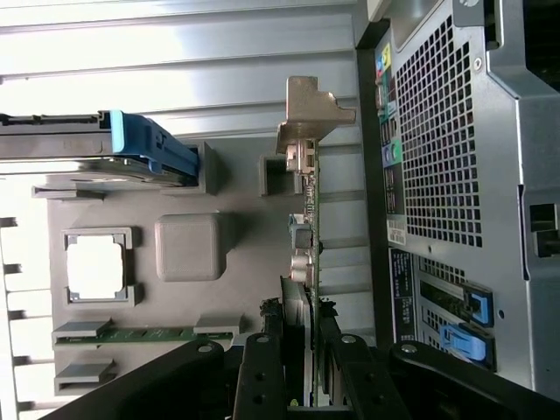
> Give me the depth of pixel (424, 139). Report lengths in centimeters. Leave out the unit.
20.4
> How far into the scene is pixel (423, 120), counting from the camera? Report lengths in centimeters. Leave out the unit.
20.0
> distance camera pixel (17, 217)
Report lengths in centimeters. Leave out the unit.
29.2
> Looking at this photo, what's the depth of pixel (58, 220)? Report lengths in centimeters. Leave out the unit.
28.5
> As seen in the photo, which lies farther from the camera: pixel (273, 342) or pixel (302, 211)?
pixel (302, 211)
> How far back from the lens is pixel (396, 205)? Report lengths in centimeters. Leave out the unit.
25.4
